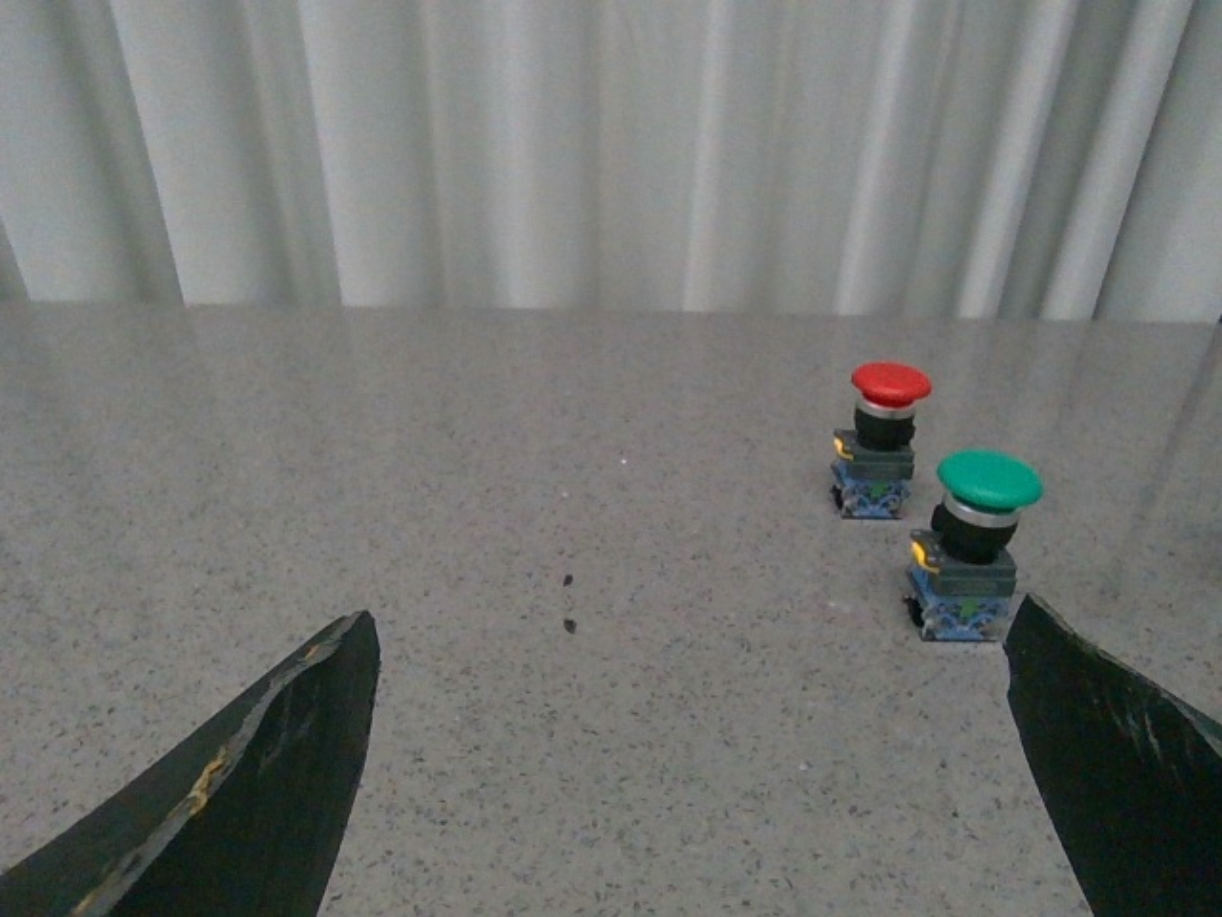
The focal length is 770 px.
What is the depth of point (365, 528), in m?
0.389
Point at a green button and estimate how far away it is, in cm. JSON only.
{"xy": [990, 482], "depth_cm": 29.0}
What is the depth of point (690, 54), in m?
0.598
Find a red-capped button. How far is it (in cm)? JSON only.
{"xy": [888, 383], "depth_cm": 36.8}
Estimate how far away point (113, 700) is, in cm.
28.8
